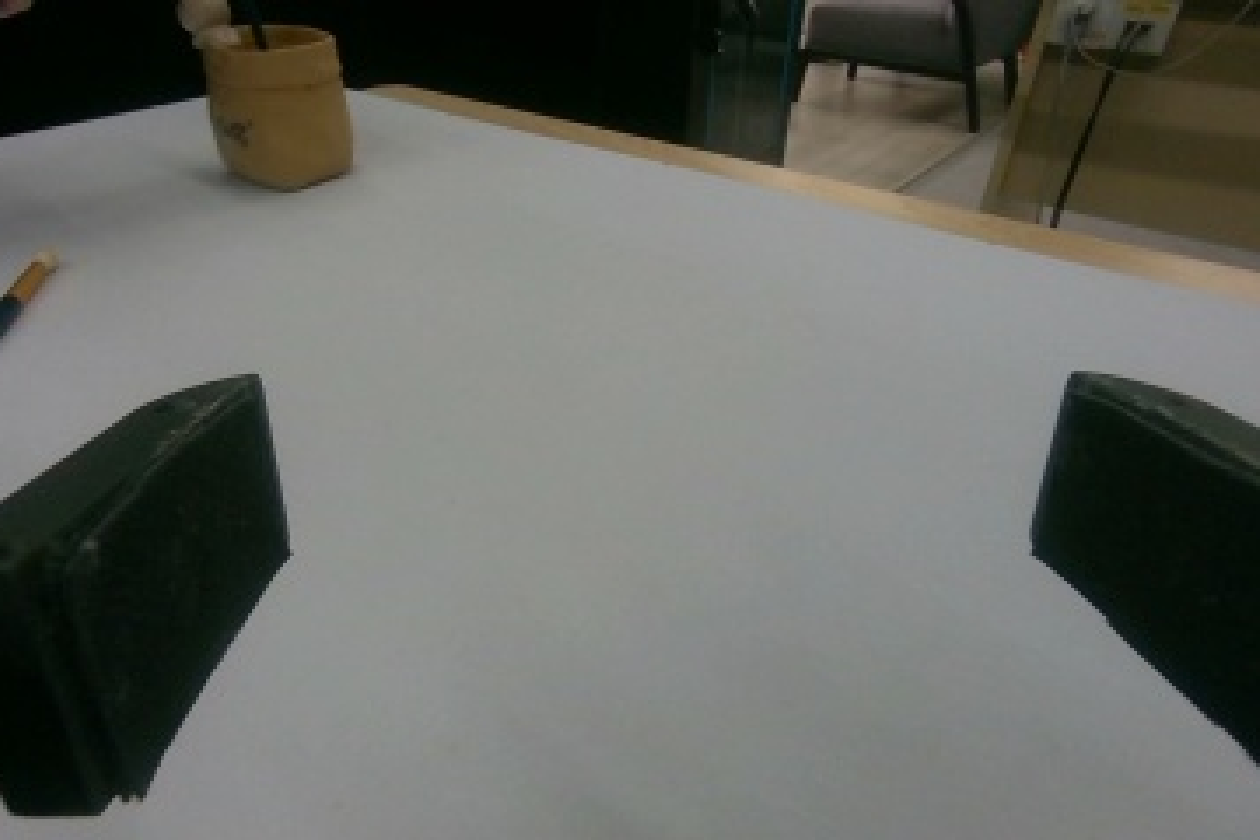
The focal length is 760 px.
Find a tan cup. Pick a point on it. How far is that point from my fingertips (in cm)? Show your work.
Where the fingertips would meet: pixel (664, 464), depth ≈ 11.2 cm
Tan cup: pixel (278, 96), depth ≈ 41.8 cm
Ahead = object depth − fingertip depth = 41.8 − 11.2 = 30.6 cm
Right of the fingertips ≈ -18.9 cm
Down from the fingertips ≈ -18.5 cm
Distance = √(ahead² + right² + down²) = √(30.6² + (-18.9)² + (-18.5)²) = 40.4 cm
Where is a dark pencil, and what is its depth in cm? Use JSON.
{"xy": [1, 320], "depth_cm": 31.1}
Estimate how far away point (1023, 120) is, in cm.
138.0
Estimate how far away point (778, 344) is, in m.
0.310
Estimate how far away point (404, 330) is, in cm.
31.8
